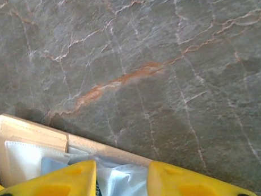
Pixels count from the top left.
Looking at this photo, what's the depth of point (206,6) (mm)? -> around 86 millimeters
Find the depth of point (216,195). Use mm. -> around 68 millimeters
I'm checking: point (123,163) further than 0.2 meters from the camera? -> no
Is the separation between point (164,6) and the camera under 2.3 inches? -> no
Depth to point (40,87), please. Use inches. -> around 5 inches
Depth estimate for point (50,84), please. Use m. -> around 0.13 meters
